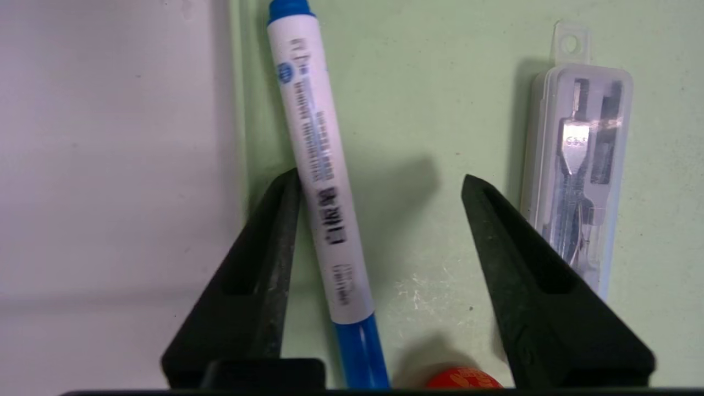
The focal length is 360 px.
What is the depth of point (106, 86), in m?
0.101
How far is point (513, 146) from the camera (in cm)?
12.7
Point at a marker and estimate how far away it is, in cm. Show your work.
Location: (294, 28)
Endpoints: (306, 198), (350, 190)
Size in the image = √((350 − 306)² + (198 − 190)²) = 45 px
Physical size ≈ 1.3 cm
Depth = focal length × physical size / size in the image = 360 × 1.3 / 45 = 10.4 cm
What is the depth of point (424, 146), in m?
0.121
